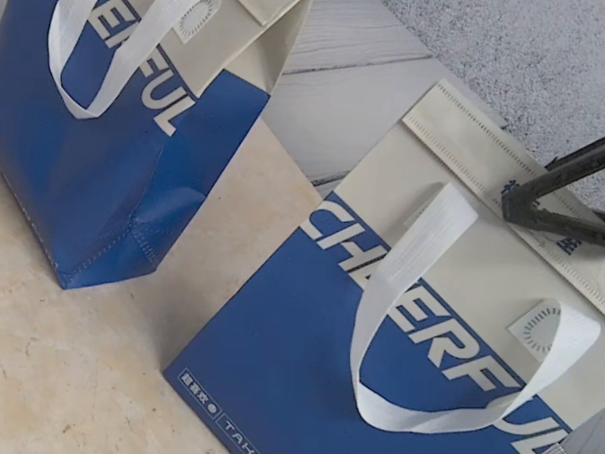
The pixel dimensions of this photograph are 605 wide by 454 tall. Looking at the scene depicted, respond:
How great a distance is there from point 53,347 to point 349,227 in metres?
0.21

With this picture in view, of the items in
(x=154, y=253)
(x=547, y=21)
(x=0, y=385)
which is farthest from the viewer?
(x=547, y=21)

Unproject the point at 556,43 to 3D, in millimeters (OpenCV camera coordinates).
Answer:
(266, -188, 805)

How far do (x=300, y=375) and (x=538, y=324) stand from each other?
14.1 cm

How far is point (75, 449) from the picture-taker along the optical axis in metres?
0.35

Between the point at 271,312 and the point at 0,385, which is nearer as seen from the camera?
the point at 0,385

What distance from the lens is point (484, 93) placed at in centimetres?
84.4

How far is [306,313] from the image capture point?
422 millimetres

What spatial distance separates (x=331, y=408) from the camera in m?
0.42

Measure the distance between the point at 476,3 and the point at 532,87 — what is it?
0.12m

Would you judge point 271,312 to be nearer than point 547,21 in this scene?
Yes

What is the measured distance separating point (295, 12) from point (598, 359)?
0.828 feet

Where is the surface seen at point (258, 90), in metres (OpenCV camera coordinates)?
(-0.033, -0.086, 0.428)

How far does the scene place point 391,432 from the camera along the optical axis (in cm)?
41.6

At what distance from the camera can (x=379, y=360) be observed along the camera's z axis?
414 millimetres

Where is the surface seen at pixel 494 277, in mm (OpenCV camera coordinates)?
(106, 30, 403)

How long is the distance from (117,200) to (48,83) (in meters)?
0.09

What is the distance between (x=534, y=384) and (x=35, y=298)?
31.9 centimetres

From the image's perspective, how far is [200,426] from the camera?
0.45 meters

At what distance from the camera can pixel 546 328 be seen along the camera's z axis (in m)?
0.40

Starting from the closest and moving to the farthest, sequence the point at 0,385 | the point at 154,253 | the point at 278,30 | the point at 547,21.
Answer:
the point at 0,385, the point at 278,30, the point at 154,253, the point at 547,21

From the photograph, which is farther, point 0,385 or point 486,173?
point 486,173

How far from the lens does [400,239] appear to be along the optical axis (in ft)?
1.30
